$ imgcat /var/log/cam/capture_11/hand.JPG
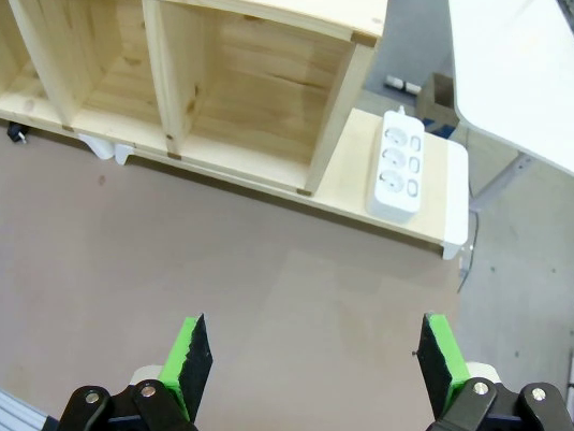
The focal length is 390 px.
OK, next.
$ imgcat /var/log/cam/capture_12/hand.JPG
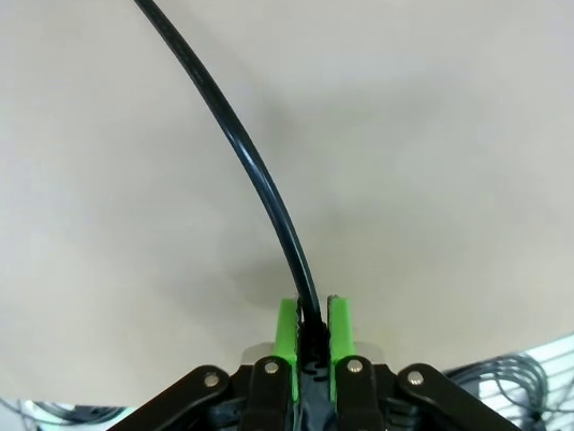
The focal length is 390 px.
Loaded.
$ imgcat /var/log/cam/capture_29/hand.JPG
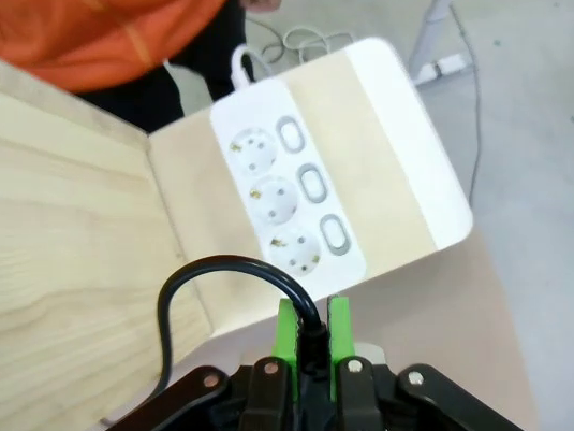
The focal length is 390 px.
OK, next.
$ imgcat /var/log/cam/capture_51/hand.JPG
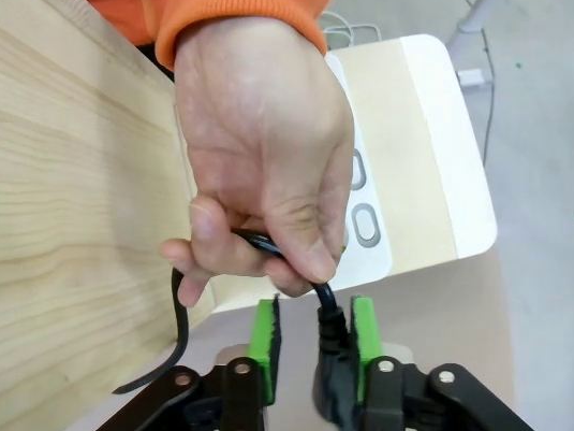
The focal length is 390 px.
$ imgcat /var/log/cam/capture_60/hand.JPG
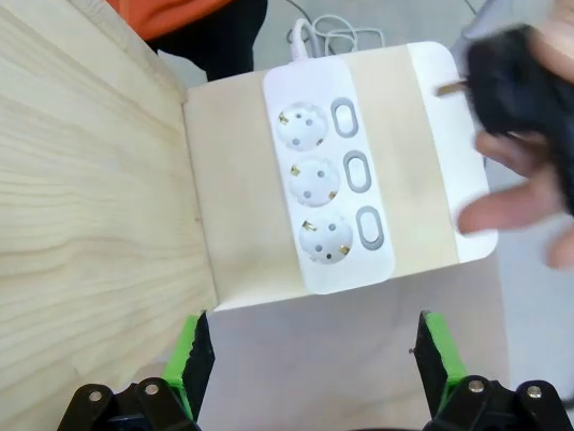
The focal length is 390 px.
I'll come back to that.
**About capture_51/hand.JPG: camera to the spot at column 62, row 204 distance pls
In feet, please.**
around 0.5 feet

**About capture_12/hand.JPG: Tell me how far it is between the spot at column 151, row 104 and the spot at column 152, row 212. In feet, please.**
around 0.2 feet

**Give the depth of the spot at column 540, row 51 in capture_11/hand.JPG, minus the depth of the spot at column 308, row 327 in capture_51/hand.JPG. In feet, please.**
2.1 feet

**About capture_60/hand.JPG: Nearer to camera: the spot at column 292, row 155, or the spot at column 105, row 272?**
the spot at column 105, row 272

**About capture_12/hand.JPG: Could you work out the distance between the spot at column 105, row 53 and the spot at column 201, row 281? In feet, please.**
around 0.5 feet

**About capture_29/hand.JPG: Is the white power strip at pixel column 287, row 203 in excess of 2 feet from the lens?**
no

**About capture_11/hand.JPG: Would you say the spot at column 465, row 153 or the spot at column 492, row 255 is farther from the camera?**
the spot at column 492, row 255

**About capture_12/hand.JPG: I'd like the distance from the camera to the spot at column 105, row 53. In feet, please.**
around 0.6 feet

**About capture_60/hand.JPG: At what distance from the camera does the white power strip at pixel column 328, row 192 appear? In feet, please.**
around 0.9 feet

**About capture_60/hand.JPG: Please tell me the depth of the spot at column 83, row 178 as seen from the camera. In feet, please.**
around 0.5 feet

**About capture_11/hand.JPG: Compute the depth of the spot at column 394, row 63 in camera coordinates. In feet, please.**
around 6.9 feet

